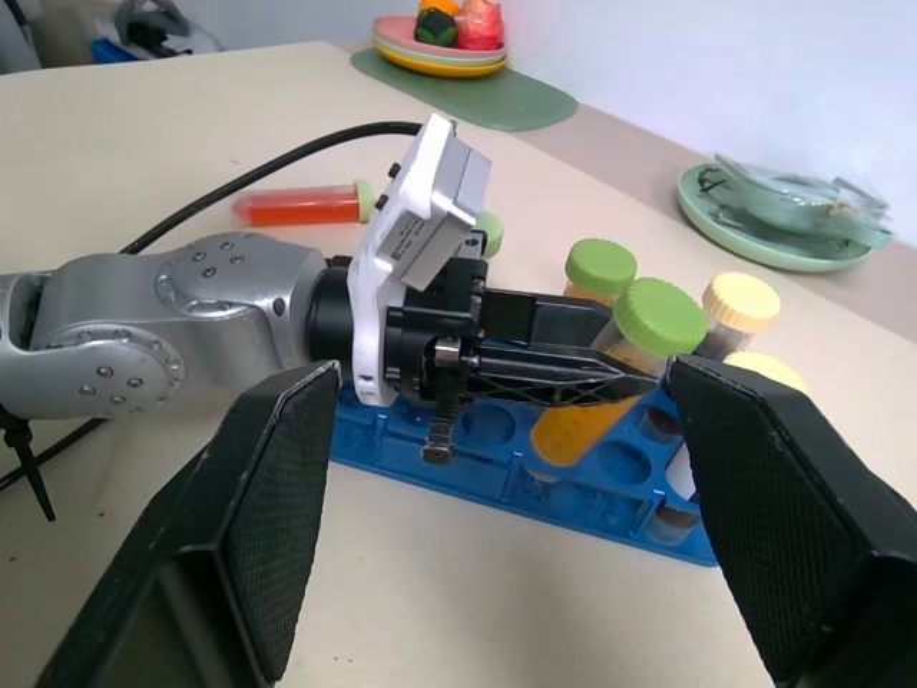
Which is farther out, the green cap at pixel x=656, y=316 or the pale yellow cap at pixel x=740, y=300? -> Of the green cap at pixel x=656, y=316 and the pale yellow cap at pixel x=740, y=300, the more remote from the camera is the pale yellow cap.
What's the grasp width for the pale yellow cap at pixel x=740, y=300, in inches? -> A gripper closing on the pale yellow cap at pixel x=740, y=300 needs an opening of about 1.2 inches.
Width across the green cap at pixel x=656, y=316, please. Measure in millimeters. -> To grasp the green cap at pixel x=656, y=316, the gripper must open about 31 millimeters.
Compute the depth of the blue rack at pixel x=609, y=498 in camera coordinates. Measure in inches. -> From where the picture was taken, the blue rack at pixel x=609, y=498 is about 11.0 inches away.
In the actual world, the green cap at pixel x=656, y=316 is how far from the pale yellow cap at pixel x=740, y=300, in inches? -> The estimated distance from the pale yellow cap at pixel x=740, y=300 to the green cap at pixel x=656, y=316 is 3.4 inches.
